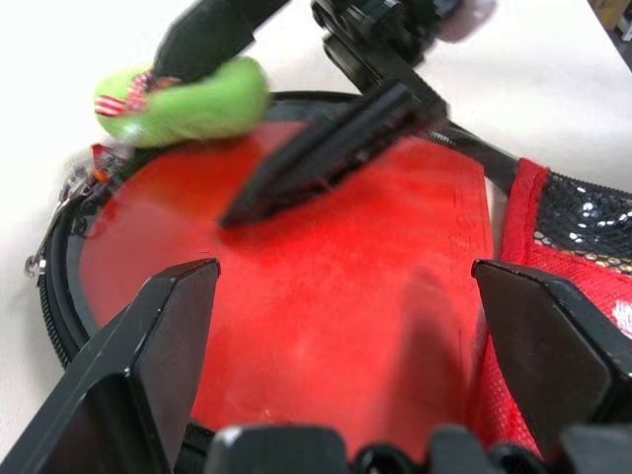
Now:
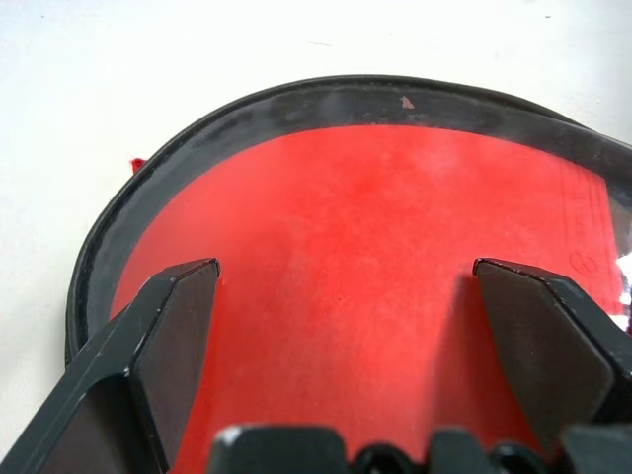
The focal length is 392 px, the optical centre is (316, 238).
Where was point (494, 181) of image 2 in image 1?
[402, 166]
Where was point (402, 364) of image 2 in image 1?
[327, 293]
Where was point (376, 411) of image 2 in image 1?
[307, 325]
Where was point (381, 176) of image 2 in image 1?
hidden
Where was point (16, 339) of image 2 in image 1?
out of view
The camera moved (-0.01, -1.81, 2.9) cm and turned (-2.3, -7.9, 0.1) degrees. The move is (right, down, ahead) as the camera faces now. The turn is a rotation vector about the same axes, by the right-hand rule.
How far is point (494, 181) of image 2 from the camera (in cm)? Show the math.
In image 1: (402, 166)
Lens distortion: small
Without the rotation = (402, 166) rotated by (2.3, 7.9, -0.1) degrees = (462, 146)
Disparity in y = 146 − 181 = -35 px
Pixels from centre = 146 − 238 = -92 px
Depth = (focal length × move down − pixels from centre × move ahead) ÷ disparity = (392 × (-1.81) − (-92) × 2.9) ÷ (-35) = (-709.52 − (-266.8)) ÷ (-35) = -442.72 ÷ (-35) = 12.6 cm
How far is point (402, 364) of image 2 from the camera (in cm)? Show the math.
In image 1: (327, 293)
Lens distortion: small
Without the rotation = (327, 293) rotated by (2.3, 7.9, -0.1) degrees = (382, 278)
Disparity in y = 278 − 364 = -86 px
Pixels from centre = 278 − 238 = 40 px
Depth = (focal length × move down − pixels from centre × move ahead) ÷ disparity = (392 × (-1.81) − 40 × 2.9) ÷ (-86) = (-709.52 − 116) ÷ (-86) = -825.52 ÷ (-86) = 9.6 cm
